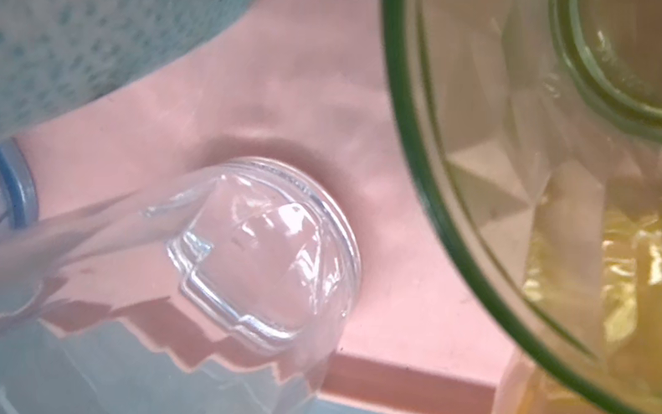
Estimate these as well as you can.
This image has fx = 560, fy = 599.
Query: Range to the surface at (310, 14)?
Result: 0.15 metres.
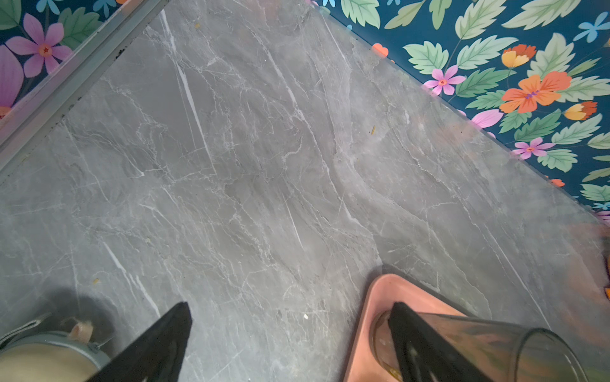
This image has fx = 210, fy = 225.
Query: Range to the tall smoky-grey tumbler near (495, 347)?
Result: 0.14 metres.
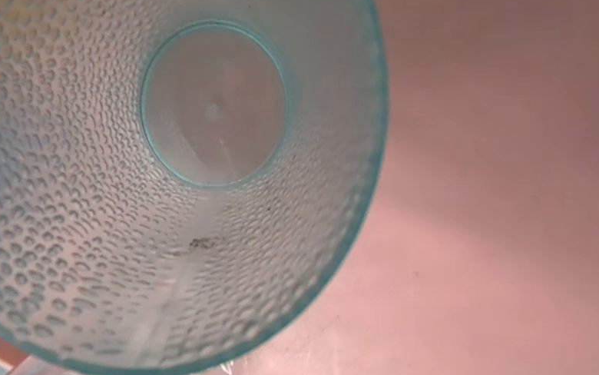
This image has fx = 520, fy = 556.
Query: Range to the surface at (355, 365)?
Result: 0.20 metres.
